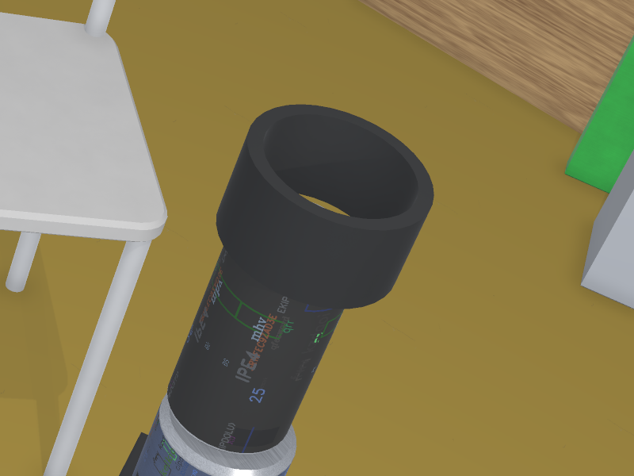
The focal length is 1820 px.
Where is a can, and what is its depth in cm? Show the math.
Pixel: (246, 362)
Edges: (189, 334), (307, 388)
Apparent size = sqrt((307 - 189)^2 + (388 - 334)^2) = 130 px
True size: about 6.4 cm
Distance from the camera = focal length * true size / apparent size = 1820 * 6.4 / 130 = 89.6 cm
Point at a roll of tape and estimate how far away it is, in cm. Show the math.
Pixel: (311, 234)
Edges: (235, 165), (410, 248)
Apparent size = sqrt((410 - 235)^2 + (248 - 165)^2) = 194 px
True size: about 8.9 cm
Distance from the camera = focal length * true size / apparent size = 1820 * 8.9 / 194 = 83.5 cm
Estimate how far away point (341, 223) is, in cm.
80.3
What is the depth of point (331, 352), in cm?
281.2
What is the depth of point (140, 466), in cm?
94.6
